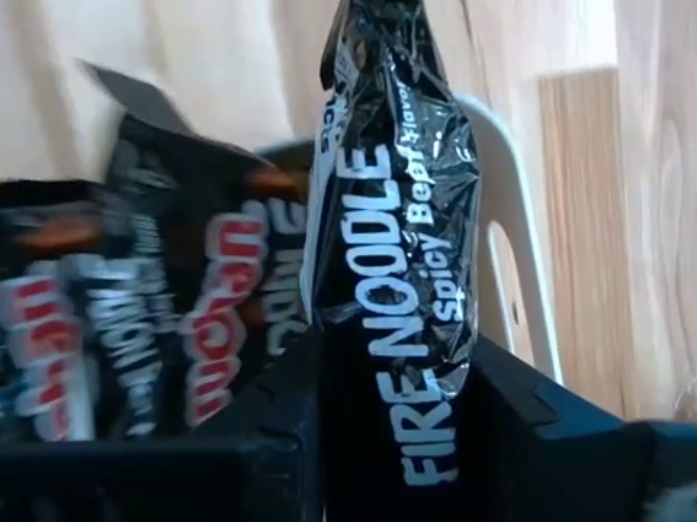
Q: How far does the camera sit from the spot at (265, 399)?
A: The camera is 68 mm from the spot at (265, 399).
Q: does the spot at (243, 241) exceed 76 mm in distance from the camera
(Y/N)
A: Y
Q: Determine whether the spot at (389, 258) is located at a distance greater than 100 mm from the camera. (Y/N)
A: N
Q: Tell me the distance between the spot at (645, 271) and the spot at (206, 64).
A: That's roughly 207 mm.
Q: Determine whether the spot at (379, 325) or the spot at (206, 64) is closer to the camera.
A: Going with the spot at (379, 325).
Q: Camera distance of the spot at (506, 168)?
A: About 197 mm.
